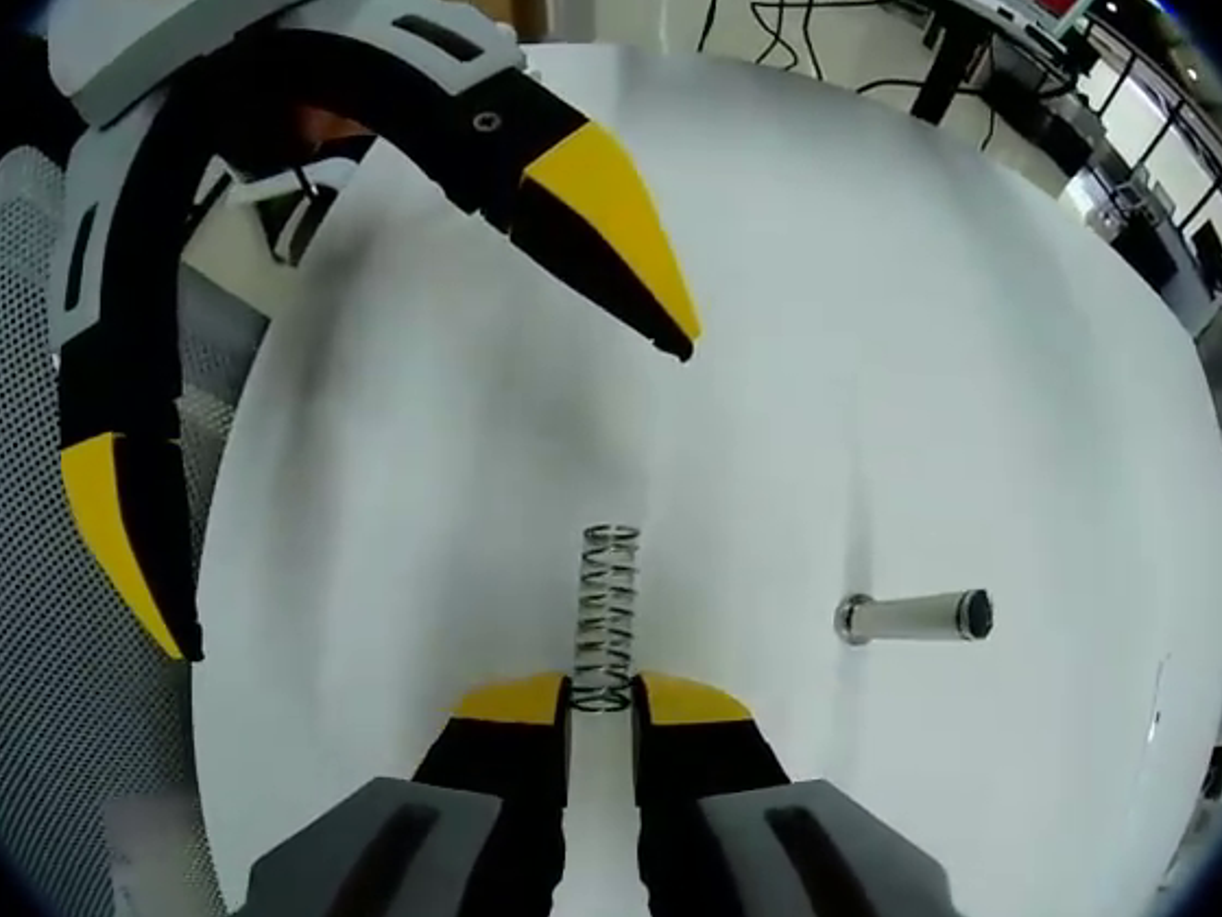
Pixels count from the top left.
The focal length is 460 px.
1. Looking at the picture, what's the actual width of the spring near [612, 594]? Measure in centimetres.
1.6 cm
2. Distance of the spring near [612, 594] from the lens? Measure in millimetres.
125 mm
